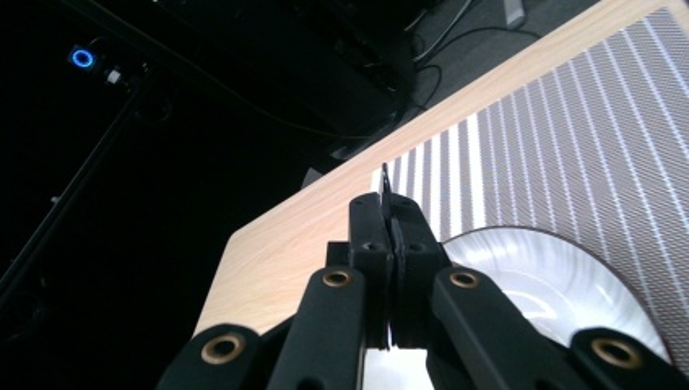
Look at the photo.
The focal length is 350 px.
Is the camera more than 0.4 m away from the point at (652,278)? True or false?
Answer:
False
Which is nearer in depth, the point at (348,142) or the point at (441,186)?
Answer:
The point at (441,186)
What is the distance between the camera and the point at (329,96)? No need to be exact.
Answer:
~1.62 m
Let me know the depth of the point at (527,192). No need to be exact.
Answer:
~0.27 m
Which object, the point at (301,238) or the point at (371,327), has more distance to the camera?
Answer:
The point at (301,238)
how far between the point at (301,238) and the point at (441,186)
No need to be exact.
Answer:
~0.25 m
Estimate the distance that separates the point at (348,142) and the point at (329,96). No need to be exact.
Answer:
~0.26 m
